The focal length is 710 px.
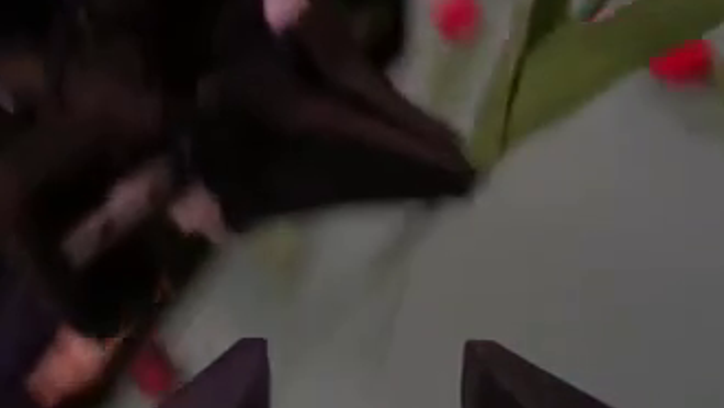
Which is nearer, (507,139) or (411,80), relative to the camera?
(507,139)

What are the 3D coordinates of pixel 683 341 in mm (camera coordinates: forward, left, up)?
(376, -164, -71)

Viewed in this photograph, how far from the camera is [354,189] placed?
21.4 centimetres

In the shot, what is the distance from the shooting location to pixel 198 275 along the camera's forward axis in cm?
68.5

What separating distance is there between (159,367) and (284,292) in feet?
0.443

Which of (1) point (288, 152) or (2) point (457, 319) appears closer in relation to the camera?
(1) point (288, 152)

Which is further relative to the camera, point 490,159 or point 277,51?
point 277,51

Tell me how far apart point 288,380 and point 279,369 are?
0.053 ft

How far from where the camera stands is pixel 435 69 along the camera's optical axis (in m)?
0.622

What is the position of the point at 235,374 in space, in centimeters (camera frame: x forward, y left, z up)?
(8.8, 1.6, -2.1)

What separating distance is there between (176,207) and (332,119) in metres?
0.055

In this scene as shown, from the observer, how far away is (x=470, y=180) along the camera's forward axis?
20.2cm

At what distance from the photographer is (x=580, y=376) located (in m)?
0.398

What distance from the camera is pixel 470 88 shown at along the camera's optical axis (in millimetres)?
582

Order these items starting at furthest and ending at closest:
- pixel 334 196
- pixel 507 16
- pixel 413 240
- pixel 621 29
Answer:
pixel 507 16 > pixel 413 240 > pixel 334 196 > pixel 621 29

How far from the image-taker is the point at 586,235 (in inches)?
17.54

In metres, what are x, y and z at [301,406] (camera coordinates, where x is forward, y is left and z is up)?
(0.511, 0.044, -0.148)

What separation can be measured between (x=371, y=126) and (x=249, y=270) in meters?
0.452

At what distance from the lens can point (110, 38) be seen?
0.223 m

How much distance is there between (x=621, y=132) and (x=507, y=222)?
3.56 inches

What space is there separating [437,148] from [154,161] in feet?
0.267

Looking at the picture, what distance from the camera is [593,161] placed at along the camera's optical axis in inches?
18.64

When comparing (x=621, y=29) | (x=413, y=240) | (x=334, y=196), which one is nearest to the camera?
(x=621, y=29)
